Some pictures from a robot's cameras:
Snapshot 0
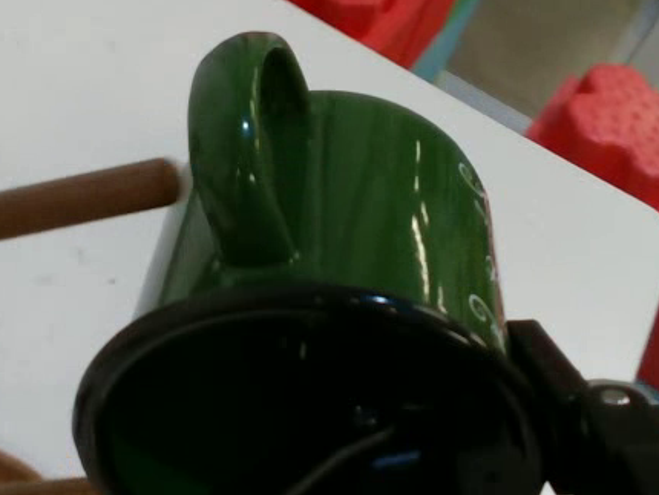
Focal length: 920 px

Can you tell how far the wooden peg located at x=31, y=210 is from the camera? 17.5 cm
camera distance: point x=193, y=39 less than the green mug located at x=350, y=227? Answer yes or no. No
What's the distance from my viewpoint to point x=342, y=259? 14.5 cm
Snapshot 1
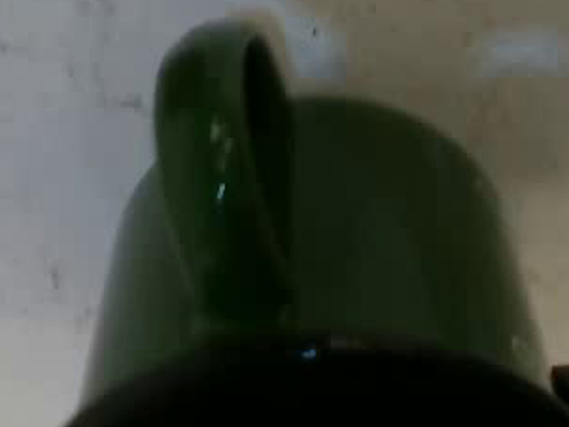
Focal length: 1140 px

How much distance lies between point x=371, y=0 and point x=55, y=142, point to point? 7.5 cm
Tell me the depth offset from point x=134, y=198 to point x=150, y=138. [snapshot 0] 42.6 cm
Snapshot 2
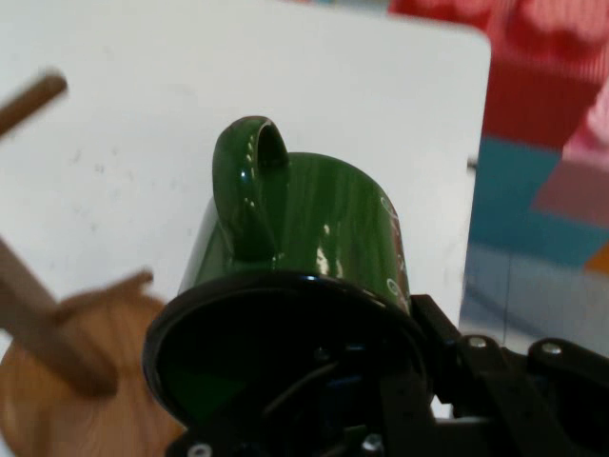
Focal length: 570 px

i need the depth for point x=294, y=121 58.5 cm
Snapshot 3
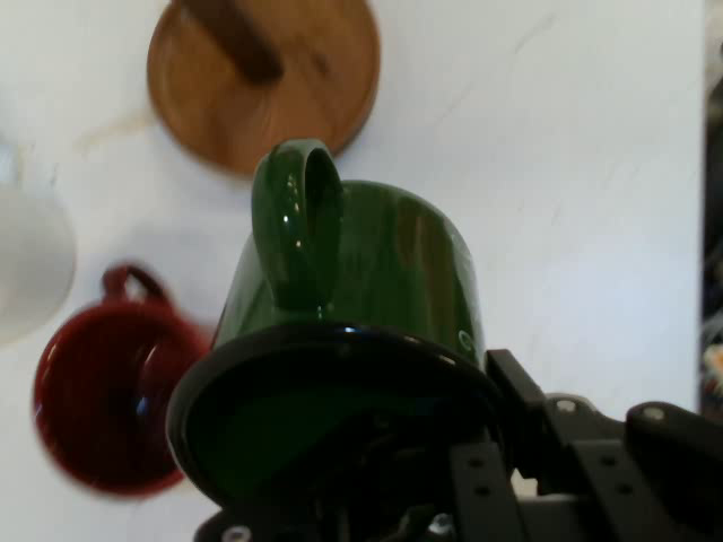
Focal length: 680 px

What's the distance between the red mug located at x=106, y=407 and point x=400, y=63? 26.9 cm
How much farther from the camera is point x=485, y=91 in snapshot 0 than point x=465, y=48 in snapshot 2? 104.7 cm
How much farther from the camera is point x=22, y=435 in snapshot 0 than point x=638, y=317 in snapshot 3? 9.0 cm
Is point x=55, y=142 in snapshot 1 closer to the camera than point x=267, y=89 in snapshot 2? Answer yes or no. Yes
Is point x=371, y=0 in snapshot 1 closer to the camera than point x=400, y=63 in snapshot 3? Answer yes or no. Yes
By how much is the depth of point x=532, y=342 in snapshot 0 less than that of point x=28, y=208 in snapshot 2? 35.9 cm
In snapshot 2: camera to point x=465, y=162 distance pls 55.9 cm
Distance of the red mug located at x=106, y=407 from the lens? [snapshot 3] 39.4 cm
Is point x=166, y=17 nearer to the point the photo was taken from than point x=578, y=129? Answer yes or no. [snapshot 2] Yes
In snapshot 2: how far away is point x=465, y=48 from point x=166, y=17 34.1 cm
